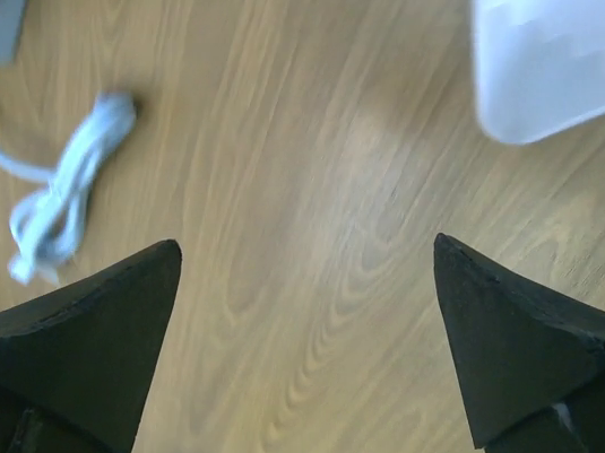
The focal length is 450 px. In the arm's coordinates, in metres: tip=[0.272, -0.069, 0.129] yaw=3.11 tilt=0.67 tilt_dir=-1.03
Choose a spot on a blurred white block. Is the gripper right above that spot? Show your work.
Blurred white block: at (573, 18)
Spot straight below the gripper: (390, 168)
Gap right in the picture ≈ 0.075 m
Gap up in the picture ≈ 0.072 m
Picture right, in the arm's axes = (cos(yaw), sin(yaw)) = (cos(3.11), sin(3.11)) = (-1.000, 0.032)
Picture up, in the arm's axes = (-sin(yaw), cos(yaw)) = (-0.032, -1.000)
Move = gap right * picture right + gap up * picture up = 0.075 * (-1.000, 0.032) + 0.072 * (-0.032, -1.000) = (-0.077, -0.070) m
Goal = tip + move = (0.272, -0.069) + (-0.077, -0.070) = (0.195, -0.139) m
Length of the move = sqrt((-0.077)^2 + (-0.070)^2) = 0.104 m
Lined up (within 0.02 m)? 0.104 >= 0.02, so no
